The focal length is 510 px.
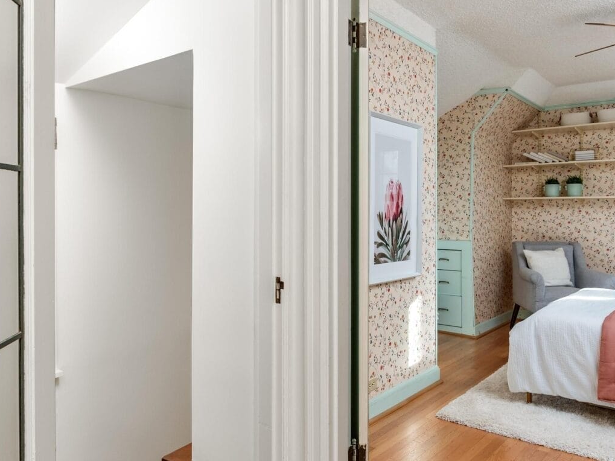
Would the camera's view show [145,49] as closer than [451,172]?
Yes

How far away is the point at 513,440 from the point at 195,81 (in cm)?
258

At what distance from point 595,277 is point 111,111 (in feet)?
16.1

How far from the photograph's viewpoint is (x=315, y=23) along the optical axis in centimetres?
147

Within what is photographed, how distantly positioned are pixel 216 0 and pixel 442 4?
2.03 m

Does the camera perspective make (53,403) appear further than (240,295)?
No

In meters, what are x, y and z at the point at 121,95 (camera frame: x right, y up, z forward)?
(-1.05, 0.77, 2.83)

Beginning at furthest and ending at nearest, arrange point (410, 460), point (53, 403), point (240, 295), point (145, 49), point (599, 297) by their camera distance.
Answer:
point (599, 297)
point (410, 460)
point (145, 49)
point (240, 295)
point (53, 403)

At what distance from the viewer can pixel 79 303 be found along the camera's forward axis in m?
2.76

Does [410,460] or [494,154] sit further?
[494,154]

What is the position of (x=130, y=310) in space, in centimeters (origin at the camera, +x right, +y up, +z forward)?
(-103, -46, 295)

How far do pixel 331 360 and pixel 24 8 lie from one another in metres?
1.16

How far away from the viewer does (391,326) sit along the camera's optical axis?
3.36 m

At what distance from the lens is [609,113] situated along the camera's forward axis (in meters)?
5.50

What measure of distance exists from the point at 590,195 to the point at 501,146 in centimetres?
111

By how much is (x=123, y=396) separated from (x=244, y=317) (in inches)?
62.3

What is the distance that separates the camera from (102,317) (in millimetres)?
2818

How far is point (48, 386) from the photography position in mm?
883

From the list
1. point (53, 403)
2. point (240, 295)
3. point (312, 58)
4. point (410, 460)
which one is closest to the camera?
point (53, 403)

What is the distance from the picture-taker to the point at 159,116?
308 centimetres

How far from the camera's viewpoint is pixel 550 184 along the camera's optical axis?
5.85 metres

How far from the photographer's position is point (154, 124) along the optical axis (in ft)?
10.0

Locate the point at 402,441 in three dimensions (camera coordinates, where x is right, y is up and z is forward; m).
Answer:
(0.54, -1.20, 2.98)
